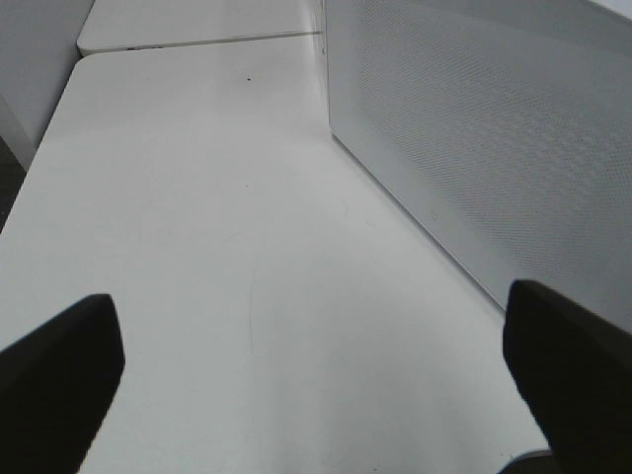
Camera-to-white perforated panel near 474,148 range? Roughly 13.4 in.
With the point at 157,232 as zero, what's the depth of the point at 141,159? It's 2.9 in deeper.
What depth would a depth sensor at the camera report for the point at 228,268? Its depth is about 17.3 in.
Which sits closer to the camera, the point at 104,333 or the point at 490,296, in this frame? The point at 104,333 is the nearer one.
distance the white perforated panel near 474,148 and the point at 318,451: It comes to 9.2 in.
